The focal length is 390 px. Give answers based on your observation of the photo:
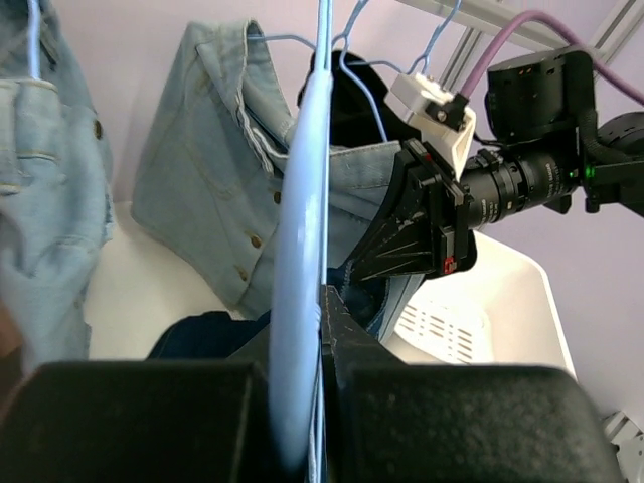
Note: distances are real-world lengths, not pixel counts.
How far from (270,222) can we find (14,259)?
32.6 centimetres

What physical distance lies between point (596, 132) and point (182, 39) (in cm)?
46.0

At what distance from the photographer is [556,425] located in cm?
3.1

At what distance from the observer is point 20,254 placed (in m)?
0.19

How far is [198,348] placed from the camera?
536mm

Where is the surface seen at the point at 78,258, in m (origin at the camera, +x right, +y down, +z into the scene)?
(-0.130, 0.007, 0.207)

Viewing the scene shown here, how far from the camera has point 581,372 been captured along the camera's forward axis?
2.623 ft

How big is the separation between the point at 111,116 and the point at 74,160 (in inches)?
14.82

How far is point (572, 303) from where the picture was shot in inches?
31.07

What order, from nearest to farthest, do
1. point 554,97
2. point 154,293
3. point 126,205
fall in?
1. point 554,97
2. point 154,293
3. point 126,205

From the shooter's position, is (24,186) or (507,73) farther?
(507,73)

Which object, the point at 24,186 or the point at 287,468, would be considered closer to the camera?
the point at 287,468

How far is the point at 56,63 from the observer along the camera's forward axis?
356 mm

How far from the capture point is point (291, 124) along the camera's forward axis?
17.34 inches

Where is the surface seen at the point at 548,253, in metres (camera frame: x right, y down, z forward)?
(0.468, 0.017, 0.808)

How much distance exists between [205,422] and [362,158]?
34.9 centimetres

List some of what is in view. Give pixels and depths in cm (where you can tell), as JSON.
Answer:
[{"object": "hanger", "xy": [302, 252]}, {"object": "skirt", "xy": [206, 337], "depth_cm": 54.5}]

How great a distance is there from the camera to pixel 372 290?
39.3cm
